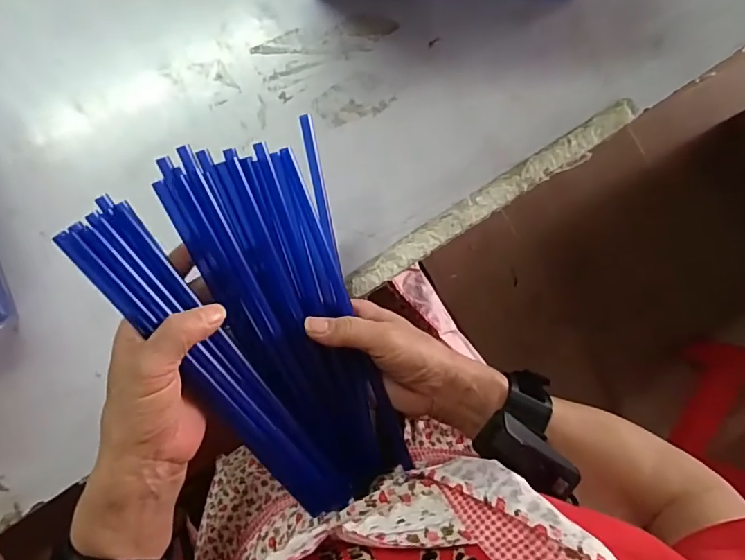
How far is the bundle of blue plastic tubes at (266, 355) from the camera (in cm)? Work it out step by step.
Edges: (205, 151), (314, 516)
True size ≈ 25.4 cm
Size in pixels = √((314 − 205)² + (516 − 151)²) = 381 px
Focal length ≈ 510 px
Depth = focal length × true size ÷ size in pixels = 510 × 25.4 ÷ 381 = 34.0 cm
